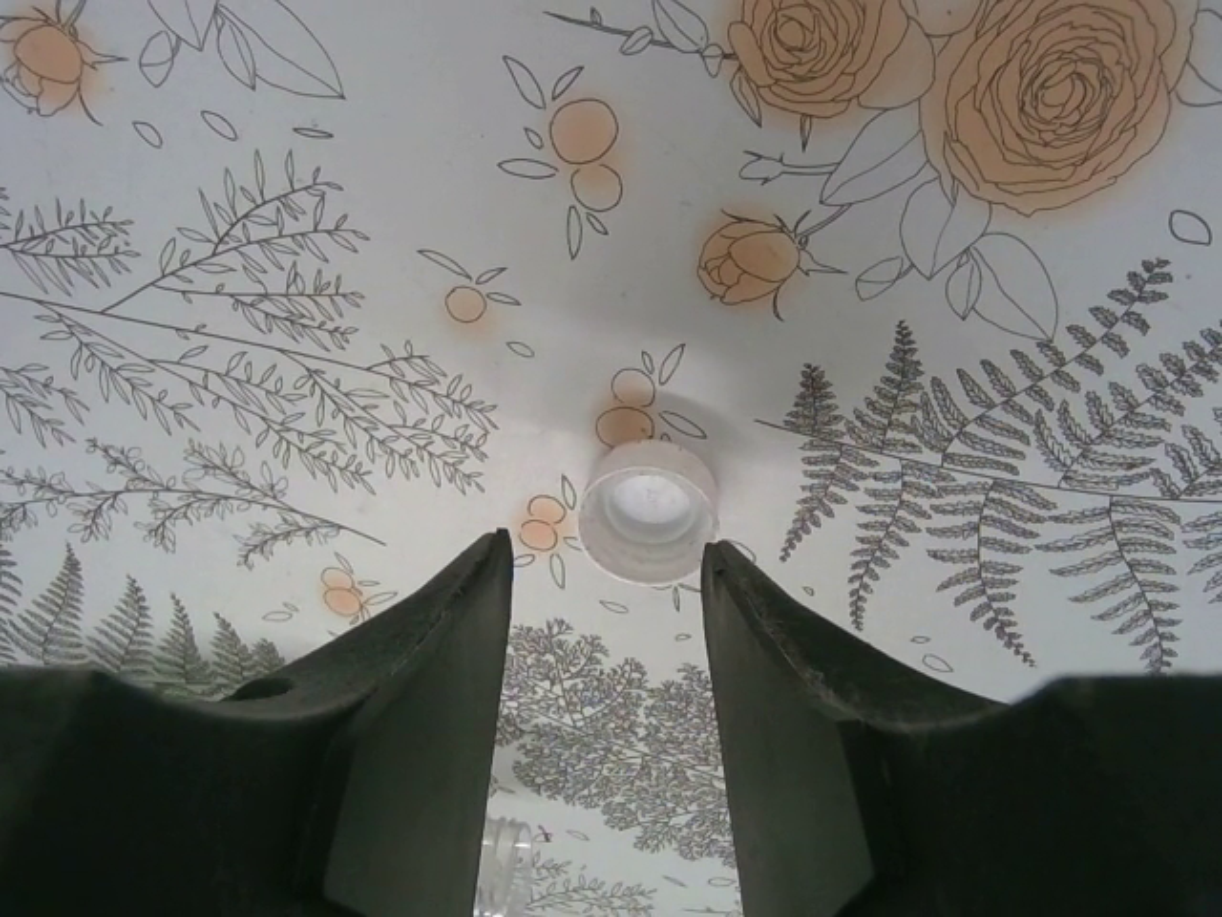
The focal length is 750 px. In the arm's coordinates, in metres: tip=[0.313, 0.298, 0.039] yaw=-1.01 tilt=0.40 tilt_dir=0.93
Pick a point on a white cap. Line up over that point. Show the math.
White cap: at (650, 511)
Spot straight below the gripper: (622, 493)
Offset right in the image ≈ 0.006 m
Offset up in the image ≈ -0.004 m
Image right, in the arm's axes = (cos(yaw), sin(yaw)) = (cos(-1.01), sin(-1.01)) = (0.532, -0.847)
Image up, in the arm's axes = (-sin(yaw), cos(yaw)) = (0.847, 0.532)
Move = offset right · image right + offset up · image up = 0.006 · (0.532, -0.847) + (-0.004) · (0.847, 0.532) = (0.000, -0.007) m
Target = tip + move = (0.313, 0.298) + (0.000, -0.007) = (0.313, 0.291) m
Length of the move = √(0.000² + (-0.007)²) = 0.007 m
Lined up before the move (within 0.02 m)? 0.007 < 0.02, so yes
